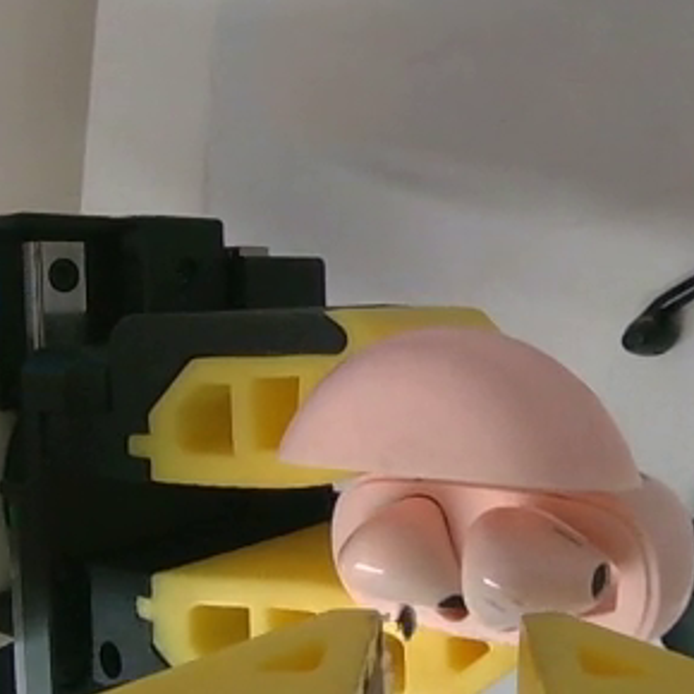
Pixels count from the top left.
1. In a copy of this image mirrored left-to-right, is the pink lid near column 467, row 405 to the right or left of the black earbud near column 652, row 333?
right
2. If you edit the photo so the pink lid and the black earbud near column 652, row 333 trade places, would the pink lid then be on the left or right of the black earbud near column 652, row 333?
right
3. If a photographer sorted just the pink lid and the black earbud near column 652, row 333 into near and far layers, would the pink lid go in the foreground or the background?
the foreground
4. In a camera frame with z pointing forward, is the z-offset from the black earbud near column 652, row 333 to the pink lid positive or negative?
negative
